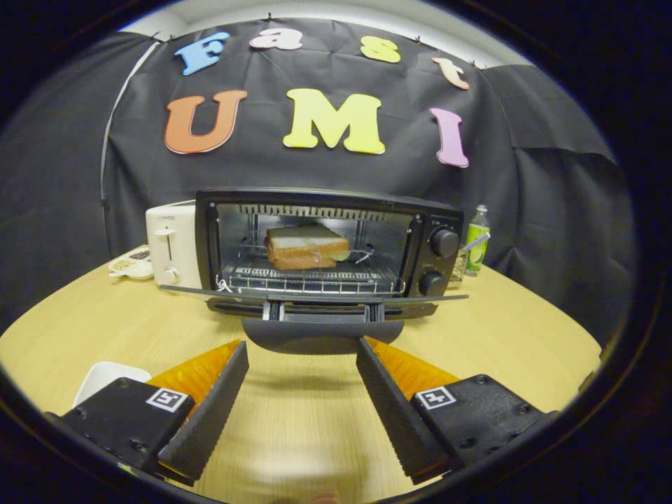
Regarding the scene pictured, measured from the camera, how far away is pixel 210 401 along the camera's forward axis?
66mm

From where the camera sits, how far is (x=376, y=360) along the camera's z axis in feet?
0.37

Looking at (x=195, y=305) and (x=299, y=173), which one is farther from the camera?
(x=299, y=173)

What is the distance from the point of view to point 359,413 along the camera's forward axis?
14.6 centimetres

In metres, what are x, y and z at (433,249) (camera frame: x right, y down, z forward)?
(0.113, -0.004, 0.247)

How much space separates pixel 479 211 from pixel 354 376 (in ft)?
1.68

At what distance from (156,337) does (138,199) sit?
592mm

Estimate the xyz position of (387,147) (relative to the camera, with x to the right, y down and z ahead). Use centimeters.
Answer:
(17.4, -37.9, 64.7)

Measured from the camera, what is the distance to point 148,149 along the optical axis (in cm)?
47.0

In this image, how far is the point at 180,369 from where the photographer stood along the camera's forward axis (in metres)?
0.08

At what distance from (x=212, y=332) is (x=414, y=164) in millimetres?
736

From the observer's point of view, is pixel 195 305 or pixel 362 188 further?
pixel 362 188

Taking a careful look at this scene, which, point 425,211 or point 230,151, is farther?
point 230,151

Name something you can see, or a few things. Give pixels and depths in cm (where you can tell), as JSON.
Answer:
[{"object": "toaster oven", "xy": [328, 241]}, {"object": "door handle", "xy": [323, 334], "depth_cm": 13.5}]

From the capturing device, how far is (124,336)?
162mm

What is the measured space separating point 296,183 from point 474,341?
599mm

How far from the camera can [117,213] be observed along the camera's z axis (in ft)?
1.56

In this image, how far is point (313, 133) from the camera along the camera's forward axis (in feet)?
1.98
